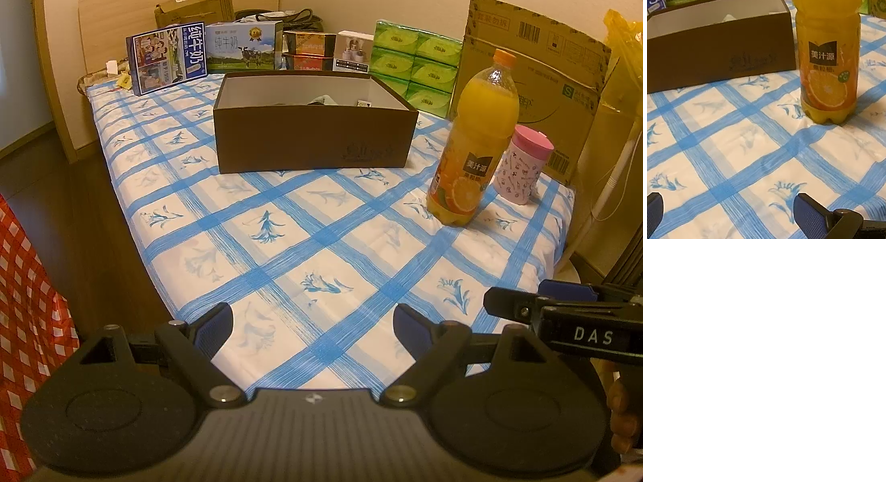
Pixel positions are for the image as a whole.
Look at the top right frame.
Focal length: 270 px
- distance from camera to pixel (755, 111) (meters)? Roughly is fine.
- 0.42m
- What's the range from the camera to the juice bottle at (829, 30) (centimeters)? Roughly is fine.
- 29cm
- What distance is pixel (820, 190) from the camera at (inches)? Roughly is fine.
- 12in
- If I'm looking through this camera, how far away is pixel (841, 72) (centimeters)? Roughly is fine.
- 33cm
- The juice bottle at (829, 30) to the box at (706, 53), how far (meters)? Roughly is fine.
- 0.26m
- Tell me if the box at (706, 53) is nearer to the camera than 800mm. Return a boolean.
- true
